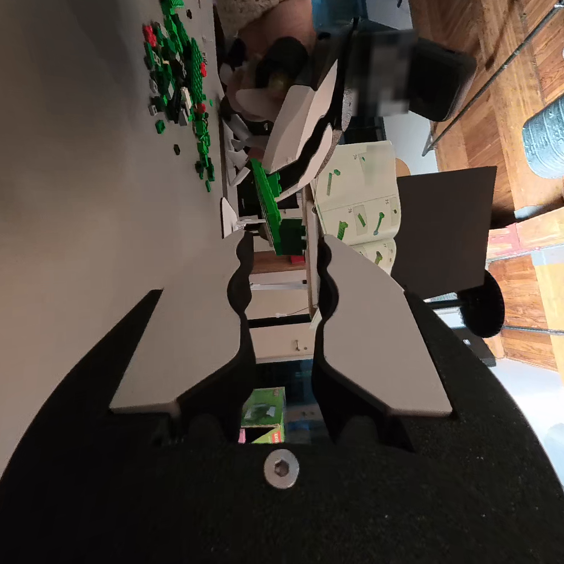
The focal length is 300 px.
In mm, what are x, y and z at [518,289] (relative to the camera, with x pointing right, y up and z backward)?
(2698, -59, -3447)

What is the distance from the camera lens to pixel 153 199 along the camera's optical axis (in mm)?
249

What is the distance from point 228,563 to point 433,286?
2.442ft

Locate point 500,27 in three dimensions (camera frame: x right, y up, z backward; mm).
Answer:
(2194, 2563, -2820)

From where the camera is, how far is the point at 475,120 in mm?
3710

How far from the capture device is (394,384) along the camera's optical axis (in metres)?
0.069

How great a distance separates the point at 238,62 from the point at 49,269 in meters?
0.214

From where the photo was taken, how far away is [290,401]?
4.025 meters

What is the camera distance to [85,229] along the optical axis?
0.160 metres

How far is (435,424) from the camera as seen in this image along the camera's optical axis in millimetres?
62

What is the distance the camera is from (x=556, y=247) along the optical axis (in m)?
2.671

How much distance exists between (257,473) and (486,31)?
432.2 centimetres

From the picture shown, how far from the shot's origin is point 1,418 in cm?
11.1

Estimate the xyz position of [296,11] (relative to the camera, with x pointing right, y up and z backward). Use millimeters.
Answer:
(11, 208, -217)

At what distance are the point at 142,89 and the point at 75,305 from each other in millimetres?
194

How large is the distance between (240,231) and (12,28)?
0.127 metres

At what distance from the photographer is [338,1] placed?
4363 millimetres

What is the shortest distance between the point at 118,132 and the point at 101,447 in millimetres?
208
